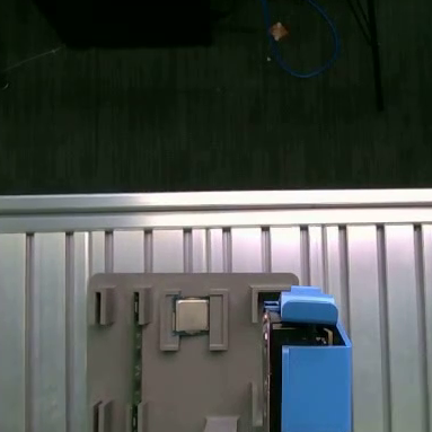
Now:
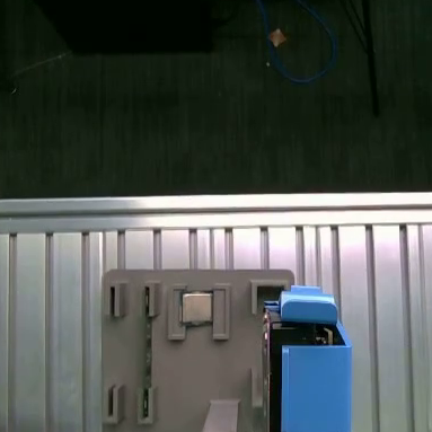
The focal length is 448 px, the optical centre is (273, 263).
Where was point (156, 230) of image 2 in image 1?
[147, 230]
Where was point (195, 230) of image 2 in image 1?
[190, 230]
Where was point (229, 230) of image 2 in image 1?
[227, 230]
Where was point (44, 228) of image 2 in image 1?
[25, 228]
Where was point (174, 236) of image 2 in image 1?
[167, 236]
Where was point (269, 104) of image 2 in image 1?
[269, 100]
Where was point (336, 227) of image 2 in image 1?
[345, 226]
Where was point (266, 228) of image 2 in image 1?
[268, 228]
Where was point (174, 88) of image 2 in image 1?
[171, 84]
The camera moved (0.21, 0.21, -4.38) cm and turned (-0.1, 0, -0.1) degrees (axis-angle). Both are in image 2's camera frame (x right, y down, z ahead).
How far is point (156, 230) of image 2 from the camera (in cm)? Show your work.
In image 1: (147, 230)
Lens distortion: small
With the camera's turn undone = (147, 230) rotated by (0.1, 0, 0.1) degrees = (147, 229)
Disparity in x = 147 − 156 = -9 px, too small to triangulate
Depth by eye ≈ 49.5 cm
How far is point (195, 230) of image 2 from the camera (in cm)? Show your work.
In image 1: (190, 230)
Lens distortion: small
With the camera's turn undone = (190, 230) rotated by (0.1, 0, 0.1) degrees = (190, 229)
Disparity in x = 190 − 195 = -5 px, too small to triangulate
Depth by eye ≈ 49.7 cm
